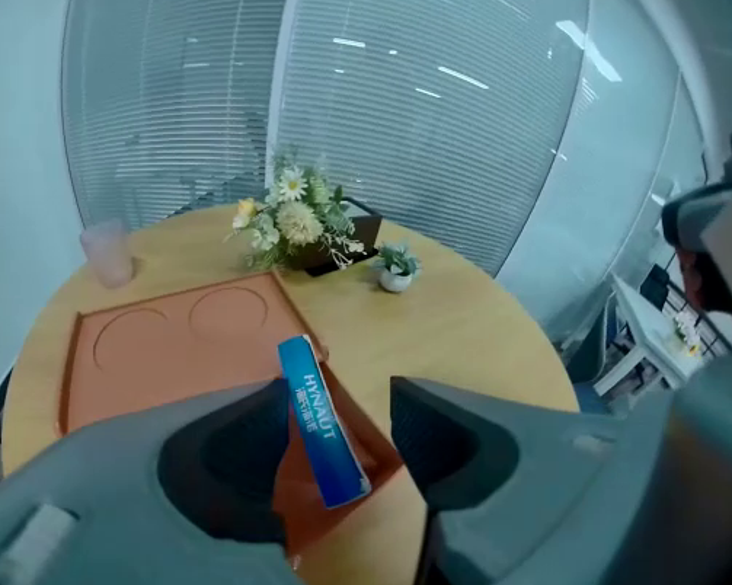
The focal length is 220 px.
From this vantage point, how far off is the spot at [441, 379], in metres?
0.301
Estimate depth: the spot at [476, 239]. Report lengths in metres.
0.935
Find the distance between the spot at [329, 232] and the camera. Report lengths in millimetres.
315
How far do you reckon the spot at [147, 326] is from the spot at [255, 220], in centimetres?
18.9
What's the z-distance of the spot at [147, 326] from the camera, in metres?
0.160
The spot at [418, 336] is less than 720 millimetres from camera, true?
Yes.
